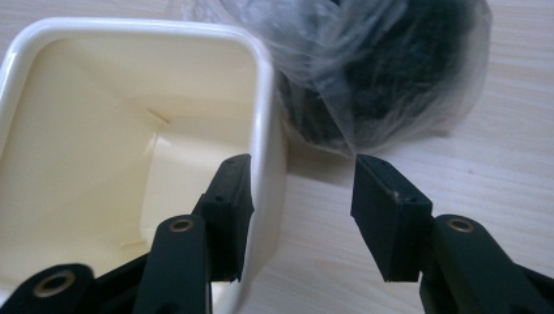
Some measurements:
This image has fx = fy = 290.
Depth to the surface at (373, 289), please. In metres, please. About 0.250 m from the camera.
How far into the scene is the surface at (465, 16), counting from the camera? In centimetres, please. About 16.3 cm from the camera.
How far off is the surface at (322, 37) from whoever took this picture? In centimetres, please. About 15.5 cm from the camera.
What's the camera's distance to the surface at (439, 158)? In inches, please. I'd say 10.3 in.
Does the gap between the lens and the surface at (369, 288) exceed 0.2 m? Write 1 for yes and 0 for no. 1
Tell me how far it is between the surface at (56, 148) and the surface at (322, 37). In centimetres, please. ~19.3 cm
